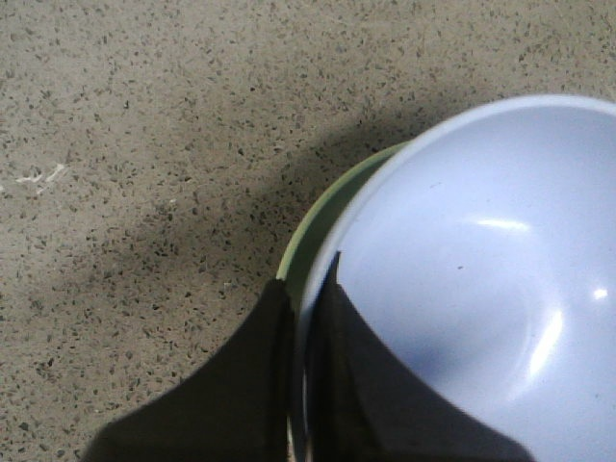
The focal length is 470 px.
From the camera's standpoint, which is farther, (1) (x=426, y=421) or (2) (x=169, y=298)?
(2) (x=169, y=298)

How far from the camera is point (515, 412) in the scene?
0.162m

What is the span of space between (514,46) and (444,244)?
0.409ft

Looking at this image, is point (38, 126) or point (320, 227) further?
point (38, 126)

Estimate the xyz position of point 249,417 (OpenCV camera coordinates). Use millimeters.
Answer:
(-8, 27, 62)

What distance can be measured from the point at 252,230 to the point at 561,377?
0.415 feet

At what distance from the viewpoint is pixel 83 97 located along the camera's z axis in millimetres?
203

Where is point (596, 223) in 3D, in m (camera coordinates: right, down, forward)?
(0.092, 0.004, 0.153)

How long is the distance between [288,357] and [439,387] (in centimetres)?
8.3

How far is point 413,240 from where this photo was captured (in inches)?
6.04

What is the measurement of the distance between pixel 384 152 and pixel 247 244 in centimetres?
7.1

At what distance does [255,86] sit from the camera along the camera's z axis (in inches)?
8.32

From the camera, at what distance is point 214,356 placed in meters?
0.081

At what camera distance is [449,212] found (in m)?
0.153

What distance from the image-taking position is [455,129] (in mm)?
124

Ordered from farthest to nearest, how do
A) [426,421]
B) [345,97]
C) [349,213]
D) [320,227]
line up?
[345,97], [320,227], [349,213], [426,421]

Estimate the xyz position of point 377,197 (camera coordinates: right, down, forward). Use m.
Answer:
(0.021, -0.004, 0.140)

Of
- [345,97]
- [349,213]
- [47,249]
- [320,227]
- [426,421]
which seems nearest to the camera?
[426,421]

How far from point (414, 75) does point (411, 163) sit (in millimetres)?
100

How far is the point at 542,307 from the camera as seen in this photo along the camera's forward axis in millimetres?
164

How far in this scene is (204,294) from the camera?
19.8cm

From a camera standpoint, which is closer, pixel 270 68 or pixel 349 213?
pixel 349 213

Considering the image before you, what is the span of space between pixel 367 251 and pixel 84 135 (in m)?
0.132
